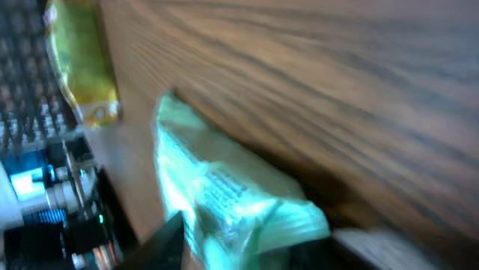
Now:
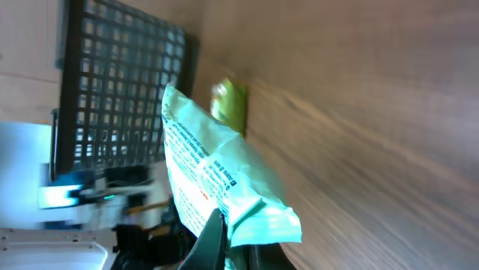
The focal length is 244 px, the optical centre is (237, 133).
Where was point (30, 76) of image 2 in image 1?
out of view
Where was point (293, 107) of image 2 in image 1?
[132, 15]
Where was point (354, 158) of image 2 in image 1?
[200, 79]
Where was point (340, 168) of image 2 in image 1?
[191, 101]
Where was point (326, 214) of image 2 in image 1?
hidden
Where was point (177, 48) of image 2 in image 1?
out of view
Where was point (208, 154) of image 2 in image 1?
moved
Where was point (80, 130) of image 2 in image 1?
out of view
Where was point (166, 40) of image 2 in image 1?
out of view
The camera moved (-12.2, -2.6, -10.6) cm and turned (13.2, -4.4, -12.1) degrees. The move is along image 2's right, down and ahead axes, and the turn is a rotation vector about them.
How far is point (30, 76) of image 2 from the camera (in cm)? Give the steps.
Match in image 1: out of view, so can't triangulate
Depth ≈ 65.6 cm
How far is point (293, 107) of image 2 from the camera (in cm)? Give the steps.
Match in image 1: (132, 15)
Lens distortion: small
With the camera's turn undone = (132, 15) rotated by (-13.2, 4.4, 12.1) degrees = (180, 65)
Shift in x = 180 − 293 = -113 px
Pixels from centre = 180 − 237 = -57 px
Depth = (focal length × move right − pixels from centre × move ahead) / shift = (244 × (-12.2) − (-57) × (-10.6)) / (-113) = (-2976.8 − 604.2) / (-113) = -3581 / (-113) = 31.7 cm
